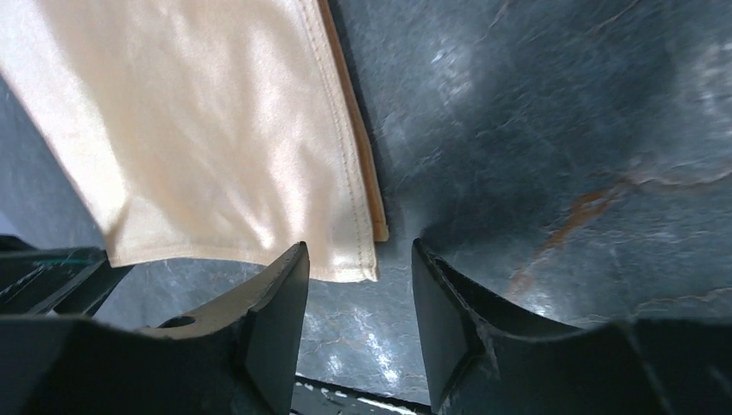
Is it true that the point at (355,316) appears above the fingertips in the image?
no
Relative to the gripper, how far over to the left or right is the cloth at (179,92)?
left 3.5 inches
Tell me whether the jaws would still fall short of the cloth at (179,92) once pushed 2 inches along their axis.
yes
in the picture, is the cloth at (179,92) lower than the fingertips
no
